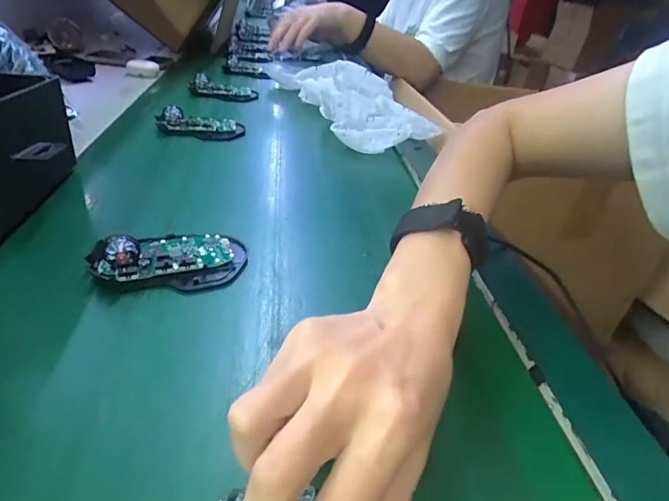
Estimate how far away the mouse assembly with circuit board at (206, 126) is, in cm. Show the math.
Opposite edges: (155, 116), (240, 137)
Actual size ~ 11.9 cm
Size in the image = sqrt((240 - 155)**2 + (137 - 116)**2) = 88 px
Focal length ~ 430 px
Distance = focal length * actual size / size in the image = 430 * 11.9 / 88 = 58.1 cm
